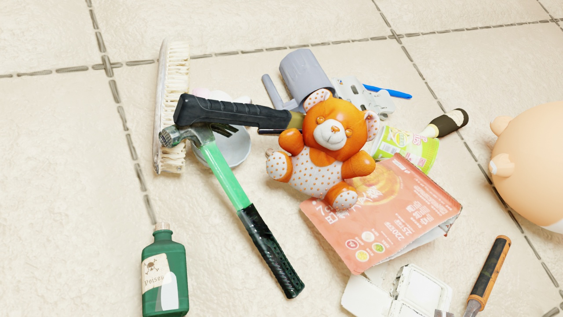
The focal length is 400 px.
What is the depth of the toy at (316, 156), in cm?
65.5
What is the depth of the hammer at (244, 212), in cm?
63.0
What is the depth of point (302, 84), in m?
0.78
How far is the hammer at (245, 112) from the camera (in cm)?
66.7
